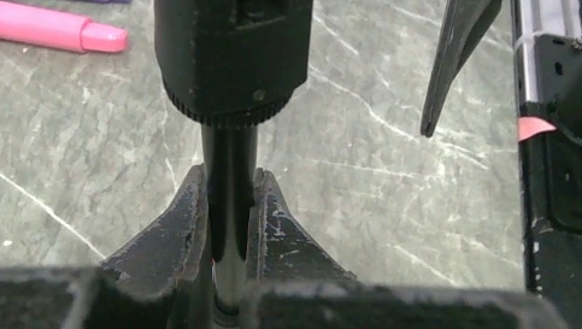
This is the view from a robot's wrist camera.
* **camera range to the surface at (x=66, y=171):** 38.7 centimetres
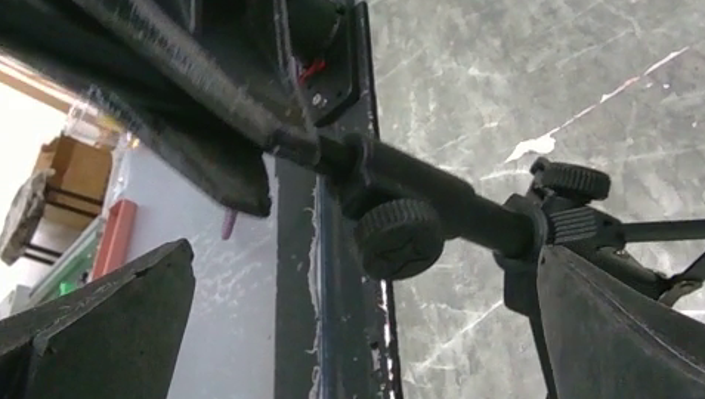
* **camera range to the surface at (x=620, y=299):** 10.1 centimetres
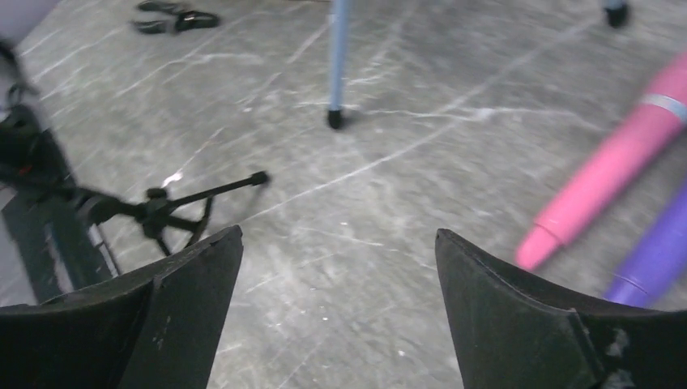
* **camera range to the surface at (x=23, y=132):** 53.9 centimetres
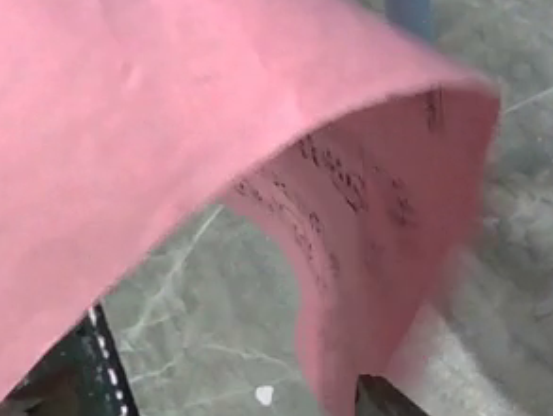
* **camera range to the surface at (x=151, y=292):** 40.6 centimetres
